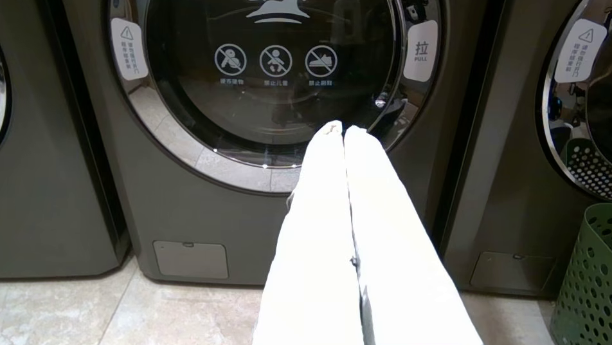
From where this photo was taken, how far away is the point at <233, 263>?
It's about 36.8 in away.
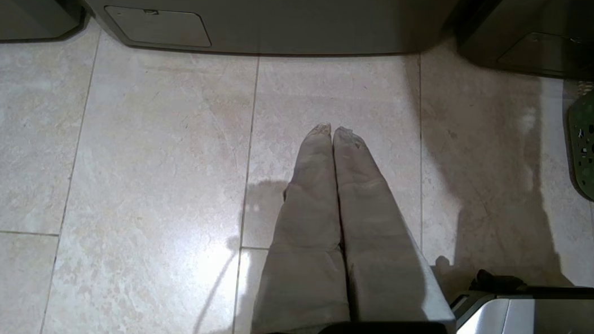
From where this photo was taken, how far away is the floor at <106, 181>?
It's about 27.5 in away.
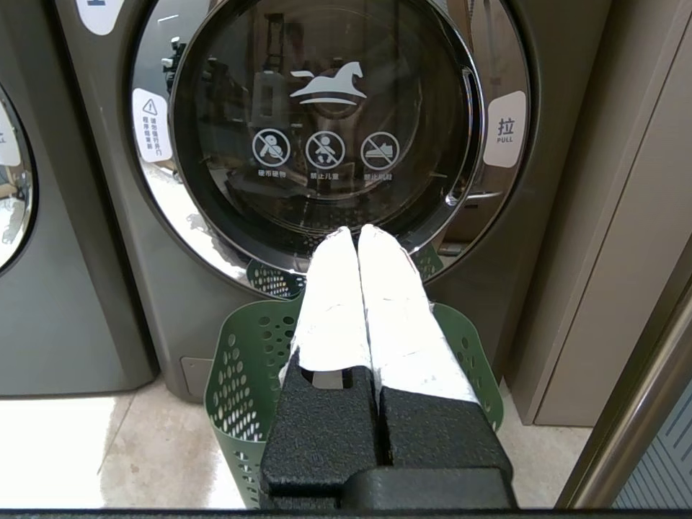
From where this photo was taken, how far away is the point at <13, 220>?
It's about 27.1 in away.
